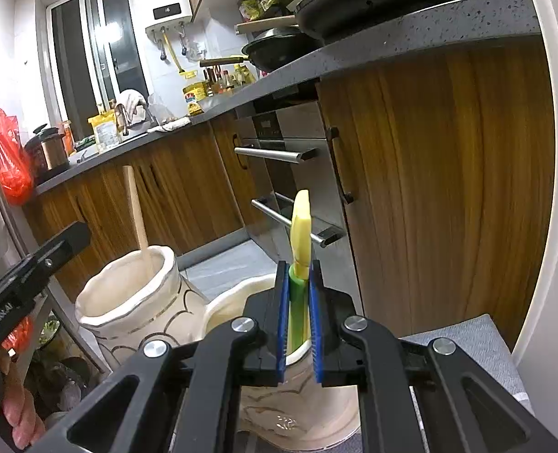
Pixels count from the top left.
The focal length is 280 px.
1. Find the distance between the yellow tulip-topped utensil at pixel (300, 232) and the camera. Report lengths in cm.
~9.3 cm
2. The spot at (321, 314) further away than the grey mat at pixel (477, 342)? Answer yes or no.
No
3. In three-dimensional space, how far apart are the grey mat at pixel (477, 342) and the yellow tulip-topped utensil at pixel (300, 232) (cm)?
~22.1 cm
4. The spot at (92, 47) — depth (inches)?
~57.3 in
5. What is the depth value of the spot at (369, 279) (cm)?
~61.0 cm
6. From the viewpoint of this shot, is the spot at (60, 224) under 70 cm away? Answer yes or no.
No
